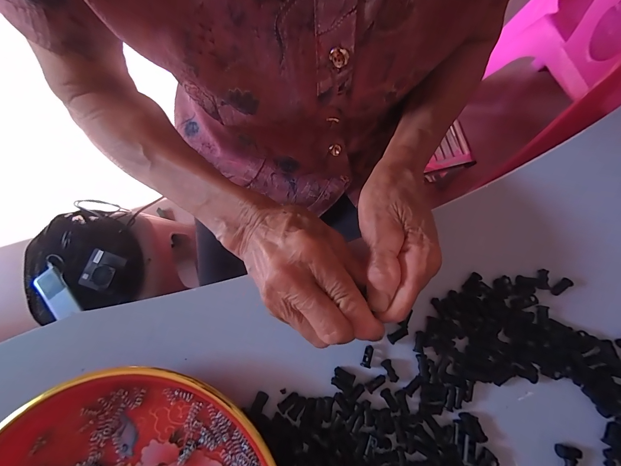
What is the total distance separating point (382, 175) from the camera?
0.677ft

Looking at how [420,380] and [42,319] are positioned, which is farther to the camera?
[42,319]

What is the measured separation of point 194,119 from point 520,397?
1.565ft

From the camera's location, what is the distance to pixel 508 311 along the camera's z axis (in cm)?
23.9

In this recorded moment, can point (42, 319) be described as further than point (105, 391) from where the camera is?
Yes

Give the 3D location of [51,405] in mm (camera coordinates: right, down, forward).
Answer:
(-179, 119, 202)

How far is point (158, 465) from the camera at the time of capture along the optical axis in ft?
0.69

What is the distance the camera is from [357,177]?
0.40m

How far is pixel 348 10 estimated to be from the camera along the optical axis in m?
0.18

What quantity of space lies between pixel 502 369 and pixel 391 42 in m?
0.26

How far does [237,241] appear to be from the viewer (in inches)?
9.12

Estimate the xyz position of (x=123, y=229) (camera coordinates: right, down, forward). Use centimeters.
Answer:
(-40.7, -0.8, 63.8)

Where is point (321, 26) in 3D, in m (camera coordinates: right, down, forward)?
(0.007, -0.135, 0.192)

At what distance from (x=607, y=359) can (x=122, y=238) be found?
2.476ft

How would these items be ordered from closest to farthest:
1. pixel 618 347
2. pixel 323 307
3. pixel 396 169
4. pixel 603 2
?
pixel 323 307 < pixel 396 169 < pixel 618 347 < pixel 603 2

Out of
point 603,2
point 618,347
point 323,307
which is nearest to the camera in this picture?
point 323,307

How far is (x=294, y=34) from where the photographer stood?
7.64 inches

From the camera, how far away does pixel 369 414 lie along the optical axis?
22.0 centimetres

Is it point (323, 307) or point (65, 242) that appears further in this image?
point (65, 242)

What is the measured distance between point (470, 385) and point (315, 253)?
16.6 centimetres

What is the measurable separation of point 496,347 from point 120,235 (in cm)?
68.9

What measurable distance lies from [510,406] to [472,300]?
8.2 centimetres

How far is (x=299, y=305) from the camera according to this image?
7.06 inches
